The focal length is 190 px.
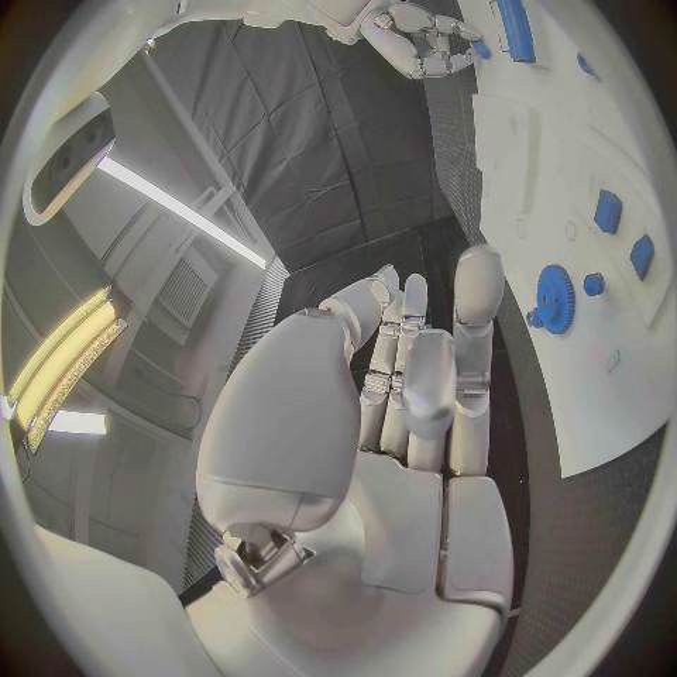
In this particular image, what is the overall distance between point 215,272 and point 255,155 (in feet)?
3.585

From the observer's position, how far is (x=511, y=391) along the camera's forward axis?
563 mm

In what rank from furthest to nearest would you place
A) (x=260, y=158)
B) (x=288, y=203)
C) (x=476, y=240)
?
(x=288, y=203)
(x=260, y=158)
(x=476, y=240)

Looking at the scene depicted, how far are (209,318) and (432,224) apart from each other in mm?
1925

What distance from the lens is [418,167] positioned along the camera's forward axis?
907 mm

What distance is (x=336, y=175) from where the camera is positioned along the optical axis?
986mm

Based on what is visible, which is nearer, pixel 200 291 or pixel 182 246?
pixel 182 246

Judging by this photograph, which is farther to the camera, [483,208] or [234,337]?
[234,337]

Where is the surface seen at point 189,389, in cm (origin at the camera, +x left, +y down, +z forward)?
(129.0, 34.7, 130.7)

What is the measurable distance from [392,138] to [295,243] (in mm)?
845

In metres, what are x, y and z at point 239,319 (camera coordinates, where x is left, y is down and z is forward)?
(0.978, -0.150, 1.674)

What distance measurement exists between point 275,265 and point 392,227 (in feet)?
3.678

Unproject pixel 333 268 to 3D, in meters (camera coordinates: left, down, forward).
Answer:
(0.056, -0.393, 1.299)

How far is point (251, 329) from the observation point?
1.422m

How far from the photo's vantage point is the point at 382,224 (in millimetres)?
1180

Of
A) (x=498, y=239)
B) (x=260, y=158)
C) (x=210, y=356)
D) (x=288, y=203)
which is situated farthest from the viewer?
(x=210, y=356)

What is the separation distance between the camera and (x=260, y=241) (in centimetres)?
207.6

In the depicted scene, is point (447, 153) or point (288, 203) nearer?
point (447, 153)

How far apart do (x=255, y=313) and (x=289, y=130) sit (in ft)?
3.647

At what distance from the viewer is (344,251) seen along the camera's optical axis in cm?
133.0

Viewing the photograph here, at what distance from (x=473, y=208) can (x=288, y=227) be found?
45.42 inches

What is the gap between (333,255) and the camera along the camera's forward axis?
1362 millimetres

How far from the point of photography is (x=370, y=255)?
46.94 inches
